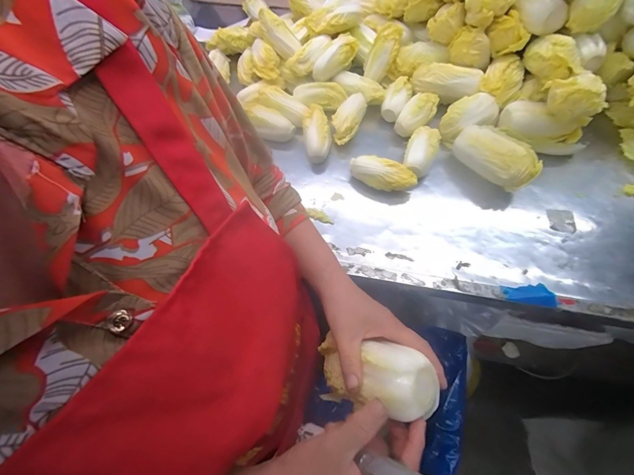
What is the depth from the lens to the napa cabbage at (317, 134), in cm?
59.5
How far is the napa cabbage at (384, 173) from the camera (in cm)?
56.3
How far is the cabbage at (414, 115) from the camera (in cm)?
61.4
